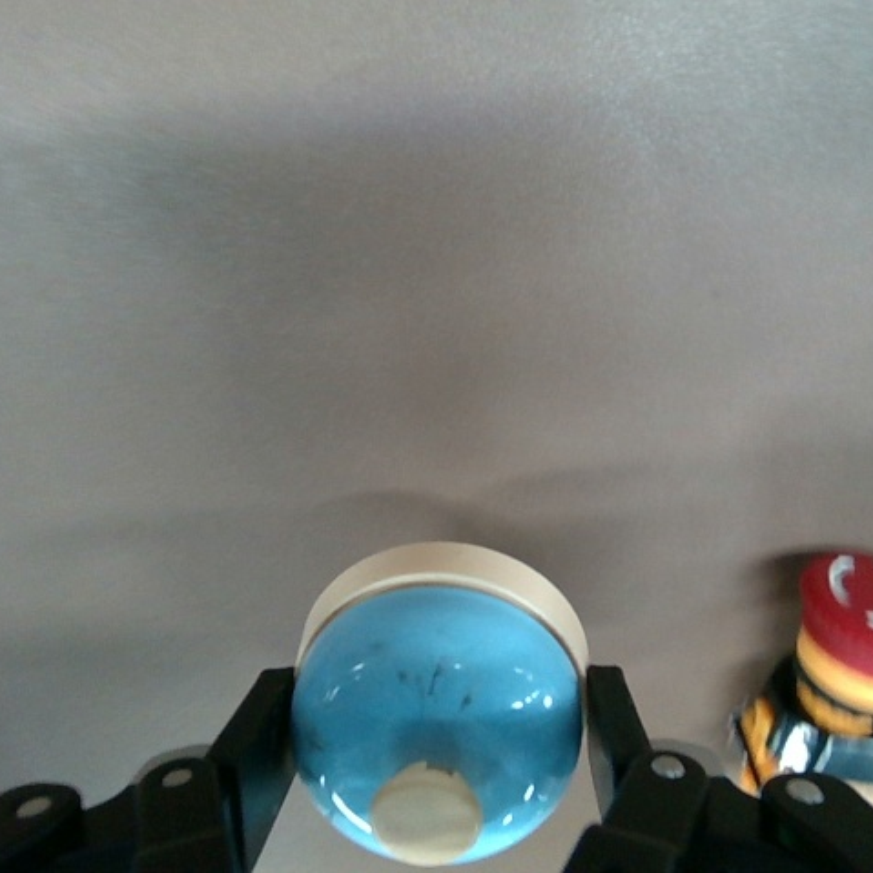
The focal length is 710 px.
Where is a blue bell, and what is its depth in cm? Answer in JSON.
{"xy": [440, 700], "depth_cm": 12.2}
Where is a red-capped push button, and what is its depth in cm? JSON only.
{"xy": [864, 666], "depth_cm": 16.3}
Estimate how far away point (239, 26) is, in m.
0.142
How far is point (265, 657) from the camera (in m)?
0.207
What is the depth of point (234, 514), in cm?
18.8
